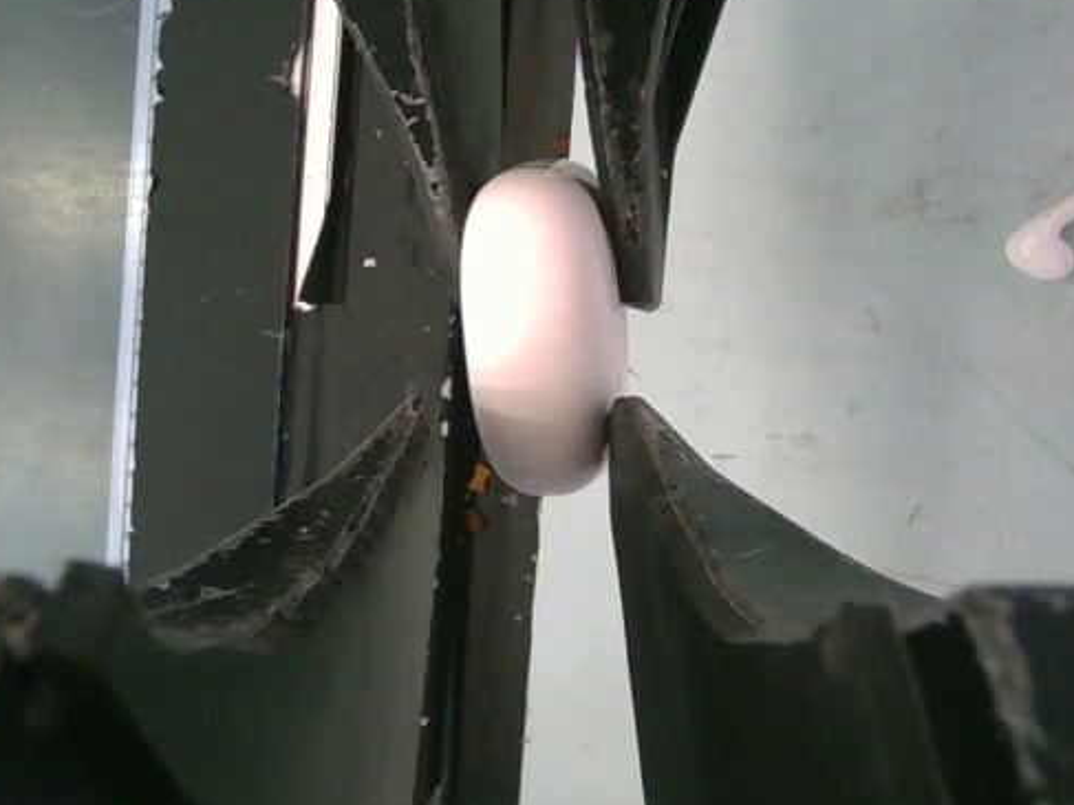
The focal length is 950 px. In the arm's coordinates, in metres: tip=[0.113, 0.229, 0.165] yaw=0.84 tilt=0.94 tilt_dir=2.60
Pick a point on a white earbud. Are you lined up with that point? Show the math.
White earbud: pixel (1042, 256)
Spot straight below the gripper: (521, 417)
Error right in the picture ≈ 0.112 m
Error up in the picture ≈ 0.033 m
Picture right, in the arm's axes = (cos(yaw), sin(yaw)) = (cos(0.84), sin(0.84)) = (0.667, 0.745)
Picture up, in the arm's axes = (-sin(yaw), cos(yaw)) = (-0.745, 0.667)
Move = error right * picture right + error up * picture up = 0.112 * (0.667, 0.745) + 0.033 * (-0.745, 0.667) = (0.050, 0.105) m
Goal = tip + move = (0.113, 0.229) + (0.050, 0.105) = (0.163, 0.334) m
Length of the move = sqrt(0.050^2 + 0.105^2) = 0.116 m
Lined up (within 0.02 m)? 0.116 >= 0.02, so no
